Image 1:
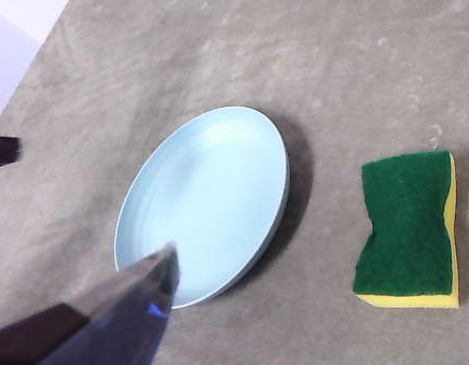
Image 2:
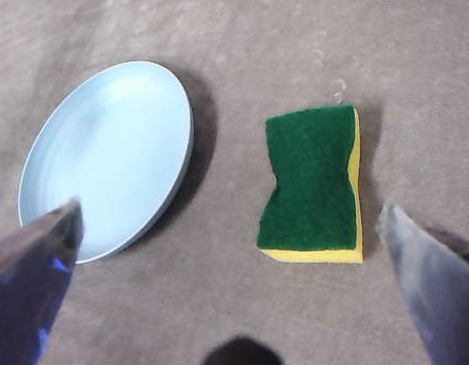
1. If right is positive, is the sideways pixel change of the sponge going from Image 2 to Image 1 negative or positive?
positive
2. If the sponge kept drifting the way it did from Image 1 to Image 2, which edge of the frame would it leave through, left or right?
left
